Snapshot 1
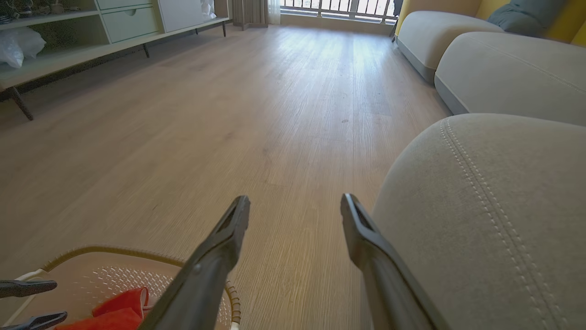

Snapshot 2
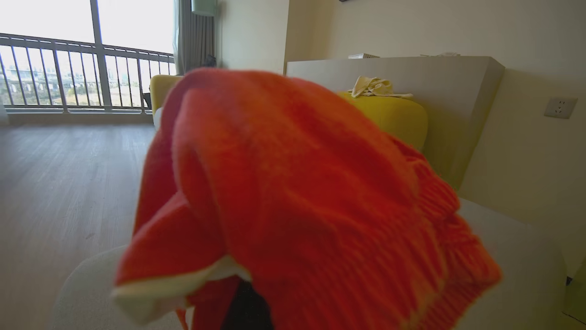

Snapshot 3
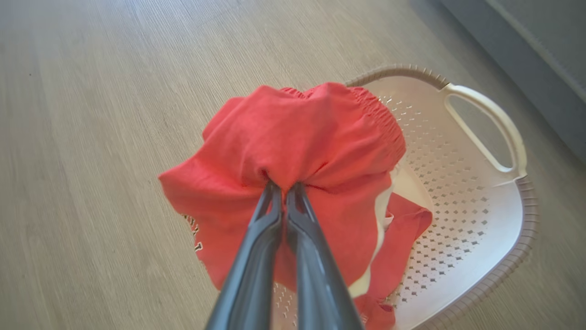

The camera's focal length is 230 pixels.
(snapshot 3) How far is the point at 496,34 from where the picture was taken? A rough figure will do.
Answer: 31 cm
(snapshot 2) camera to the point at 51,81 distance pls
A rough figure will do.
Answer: 233 cm
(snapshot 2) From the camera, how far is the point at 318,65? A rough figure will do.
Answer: 149 cm
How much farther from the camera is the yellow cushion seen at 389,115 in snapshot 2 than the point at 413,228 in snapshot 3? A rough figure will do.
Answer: 50 cm
